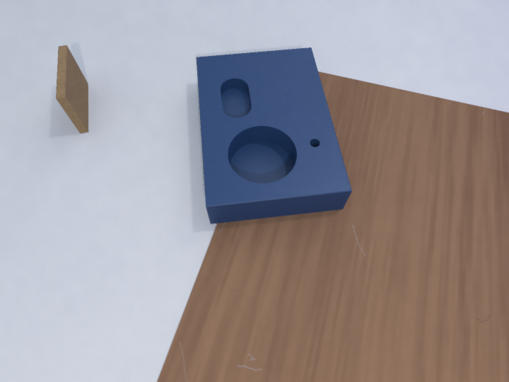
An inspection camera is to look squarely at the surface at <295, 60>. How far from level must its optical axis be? 90°
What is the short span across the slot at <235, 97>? 2.1 cm
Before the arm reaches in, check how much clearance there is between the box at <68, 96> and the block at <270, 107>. 8.8 cm
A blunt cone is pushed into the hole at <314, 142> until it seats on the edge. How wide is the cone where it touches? 0.7 cm
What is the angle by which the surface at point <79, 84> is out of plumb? 0°
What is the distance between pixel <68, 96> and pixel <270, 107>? 14.0 cm
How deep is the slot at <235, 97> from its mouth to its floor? 1.0 cm
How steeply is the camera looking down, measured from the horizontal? 62°
